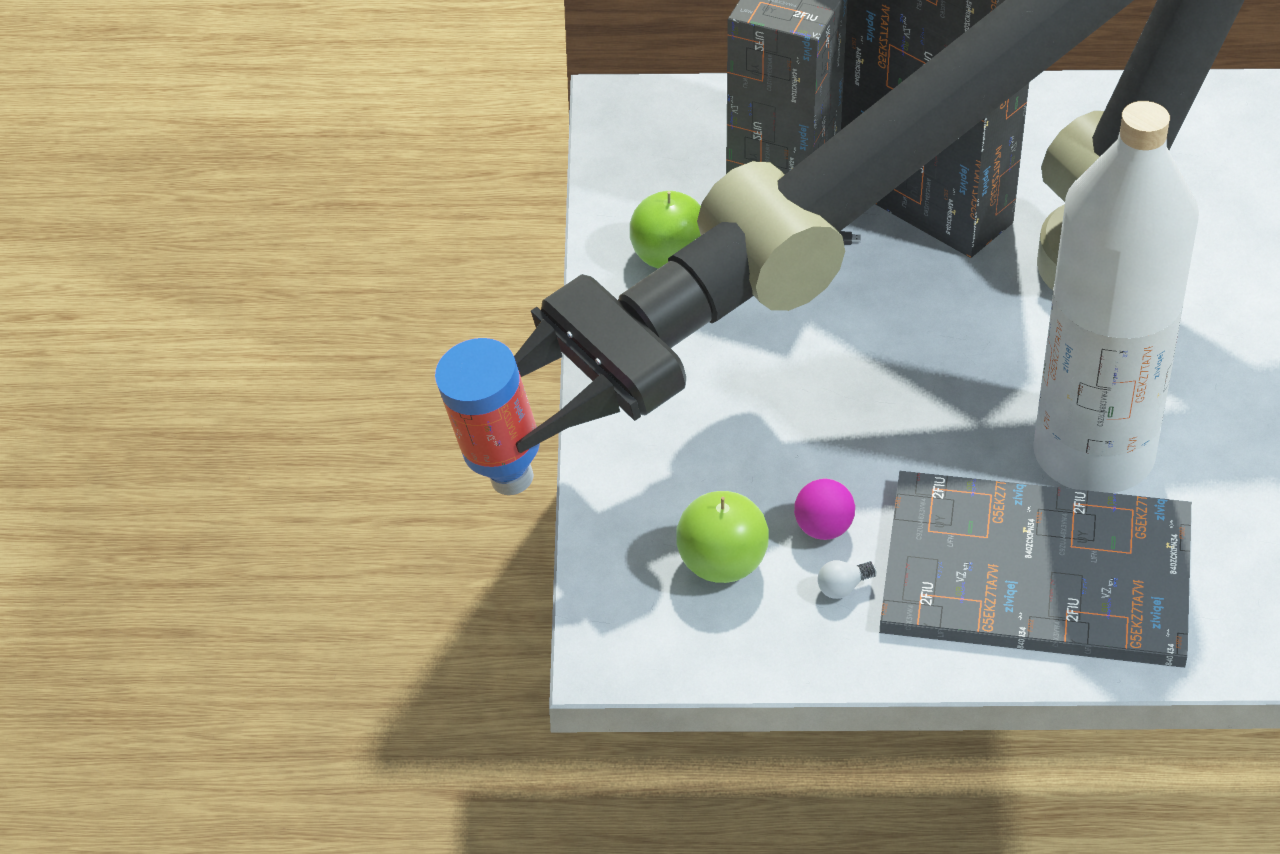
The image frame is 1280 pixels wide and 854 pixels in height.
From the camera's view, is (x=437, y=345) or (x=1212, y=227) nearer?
(x=1212, y=227)

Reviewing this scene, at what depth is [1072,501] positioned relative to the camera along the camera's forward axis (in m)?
1.927

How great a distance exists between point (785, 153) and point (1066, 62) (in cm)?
47.9

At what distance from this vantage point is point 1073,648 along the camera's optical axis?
6.043ft

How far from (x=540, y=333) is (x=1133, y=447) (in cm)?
42.3

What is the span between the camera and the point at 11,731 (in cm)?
261.9

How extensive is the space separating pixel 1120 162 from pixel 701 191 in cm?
48.7

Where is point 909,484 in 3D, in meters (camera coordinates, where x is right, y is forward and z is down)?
(0.191, 1.940, 0.041)

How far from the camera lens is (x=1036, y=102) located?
2.250 meters

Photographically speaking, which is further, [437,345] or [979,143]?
[437,345]

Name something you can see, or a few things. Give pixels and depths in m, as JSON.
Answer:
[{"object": "box", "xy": [783, 79], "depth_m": 2.025}, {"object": "bottle", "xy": [488, 411], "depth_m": 1.807}]

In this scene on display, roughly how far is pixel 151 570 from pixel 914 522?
108.9 cm

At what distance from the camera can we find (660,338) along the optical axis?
6.149 feet

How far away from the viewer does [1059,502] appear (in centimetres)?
192.6

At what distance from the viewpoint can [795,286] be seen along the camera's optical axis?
1909mm

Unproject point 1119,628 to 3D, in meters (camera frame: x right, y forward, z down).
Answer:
(0.324, 1.847, 0.136)

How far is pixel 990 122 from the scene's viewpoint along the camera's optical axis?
2.028 meters

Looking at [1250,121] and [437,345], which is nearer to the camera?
[1250,121]
